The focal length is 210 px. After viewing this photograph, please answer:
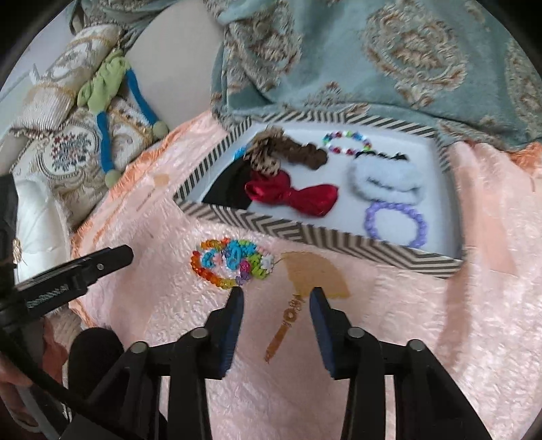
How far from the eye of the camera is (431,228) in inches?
6.53

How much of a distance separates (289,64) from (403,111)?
0.25m

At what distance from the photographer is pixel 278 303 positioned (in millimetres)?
173

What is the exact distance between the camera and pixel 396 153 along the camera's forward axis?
0.24 metres

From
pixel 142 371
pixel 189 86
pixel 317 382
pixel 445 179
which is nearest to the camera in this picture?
pixel 142 371

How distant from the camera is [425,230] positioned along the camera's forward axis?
166mm

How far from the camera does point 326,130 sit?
1.002ft

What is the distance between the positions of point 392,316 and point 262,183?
0.19 m

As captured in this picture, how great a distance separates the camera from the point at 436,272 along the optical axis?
0.14 meters

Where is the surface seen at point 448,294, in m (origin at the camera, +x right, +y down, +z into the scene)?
(0.153, 0.047, 0.130)

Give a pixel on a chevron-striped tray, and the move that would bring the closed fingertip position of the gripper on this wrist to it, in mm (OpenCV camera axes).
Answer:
[281, 225], offset (7, -50, 59)

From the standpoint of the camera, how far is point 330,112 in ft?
0.91

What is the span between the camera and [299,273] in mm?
185

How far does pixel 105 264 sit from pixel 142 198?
11.68 inches

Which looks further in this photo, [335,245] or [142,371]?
[335,245]

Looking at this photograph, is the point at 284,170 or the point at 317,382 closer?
the point at 317,382

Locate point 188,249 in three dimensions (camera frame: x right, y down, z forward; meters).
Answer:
(-0.102, 0.011, 0.237)

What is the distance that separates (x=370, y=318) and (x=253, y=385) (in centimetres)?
10.6
